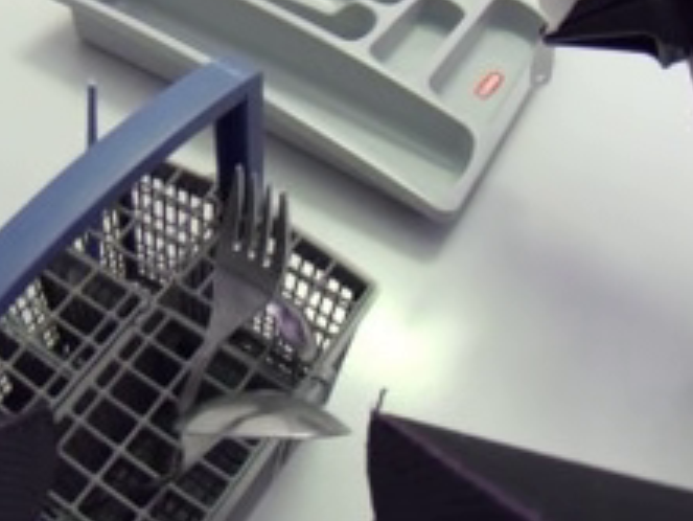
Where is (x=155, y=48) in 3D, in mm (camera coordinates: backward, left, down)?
(-481, 135, -153)

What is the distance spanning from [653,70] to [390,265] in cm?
39.6

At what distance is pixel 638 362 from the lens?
1.489ft

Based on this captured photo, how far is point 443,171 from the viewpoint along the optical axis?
51.8cm

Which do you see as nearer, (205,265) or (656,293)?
(205,265)

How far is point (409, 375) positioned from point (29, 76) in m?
0.369

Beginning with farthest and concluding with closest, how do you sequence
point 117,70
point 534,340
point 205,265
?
point 117,70
point 534,340
point 205,265

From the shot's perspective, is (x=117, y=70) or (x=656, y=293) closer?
(x=656, y=293)

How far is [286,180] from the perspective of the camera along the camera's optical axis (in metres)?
0.490

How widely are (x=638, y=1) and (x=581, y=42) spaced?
4.5 cm

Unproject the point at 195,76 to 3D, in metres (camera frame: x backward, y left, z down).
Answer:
(-0.230, 0.050, -0.062)

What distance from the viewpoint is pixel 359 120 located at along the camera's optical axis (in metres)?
0.532

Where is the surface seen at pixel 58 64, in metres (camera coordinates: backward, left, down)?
(-0.522, 0.229, -0.159)

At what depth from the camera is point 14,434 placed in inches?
3.50

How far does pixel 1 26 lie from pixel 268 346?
1.445ft

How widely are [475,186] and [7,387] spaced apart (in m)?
0.364

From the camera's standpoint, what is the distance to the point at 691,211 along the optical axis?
54.8cm

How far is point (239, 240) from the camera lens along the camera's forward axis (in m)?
0.245

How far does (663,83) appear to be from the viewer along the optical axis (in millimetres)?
647

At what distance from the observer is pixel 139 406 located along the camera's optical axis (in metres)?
0.264

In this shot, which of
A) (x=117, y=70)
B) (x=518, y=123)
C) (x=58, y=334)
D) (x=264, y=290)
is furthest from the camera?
(x=518, y=123)

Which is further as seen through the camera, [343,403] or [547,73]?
[547,73]

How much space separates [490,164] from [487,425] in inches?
8.33
